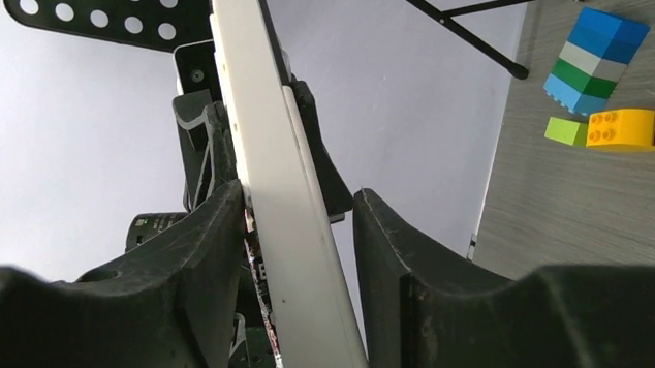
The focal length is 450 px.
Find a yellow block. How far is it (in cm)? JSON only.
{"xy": [621, 129], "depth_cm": 39.3}
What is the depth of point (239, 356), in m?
0.32
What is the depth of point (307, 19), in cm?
68.1
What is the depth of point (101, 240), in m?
0.69
